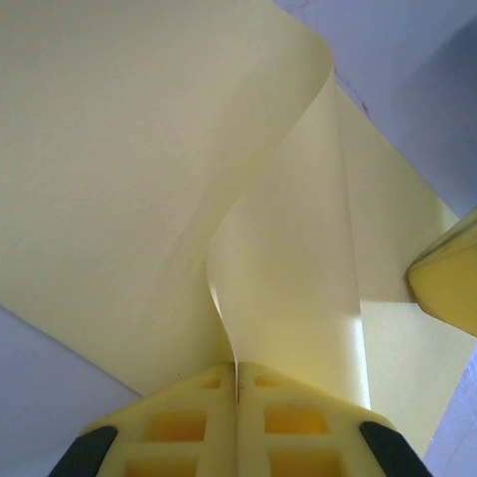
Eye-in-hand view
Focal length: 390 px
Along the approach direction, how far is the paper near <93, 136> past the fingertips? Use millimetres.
That'd be 21 mm.
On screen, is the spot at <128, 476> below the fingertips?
Yes.
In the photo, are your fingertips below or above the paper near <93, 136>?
The fingertips appear below the paper near <93, 136> in the photo.
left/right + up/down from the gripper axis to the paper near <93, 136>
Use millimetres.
I'd say 33 mm left and 54 mm up.
